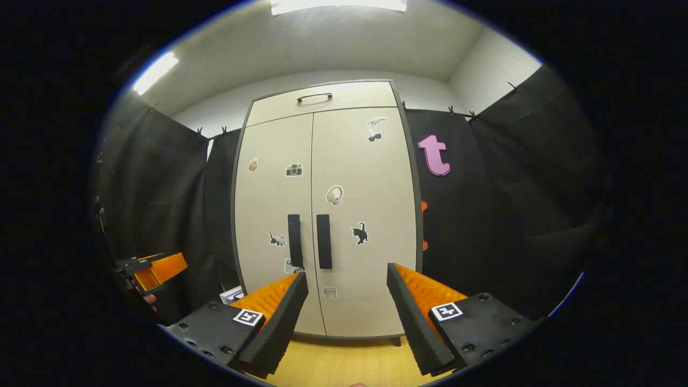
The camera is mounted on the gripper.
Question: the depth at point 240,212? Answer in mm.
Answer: 453 millimetres.

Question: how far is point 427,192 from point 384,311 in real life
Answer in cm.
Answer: 78.4 centimetres.

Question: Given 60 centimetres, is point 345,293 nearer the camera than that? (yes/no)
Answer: Yes.

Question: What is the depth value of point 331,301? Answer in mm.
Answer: 405 millimetres.

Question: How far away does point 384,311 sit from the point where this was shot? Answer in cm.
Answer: 38.6 centimetres.

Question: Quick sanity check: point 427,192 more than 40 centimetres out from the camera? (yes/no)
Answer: Yes.

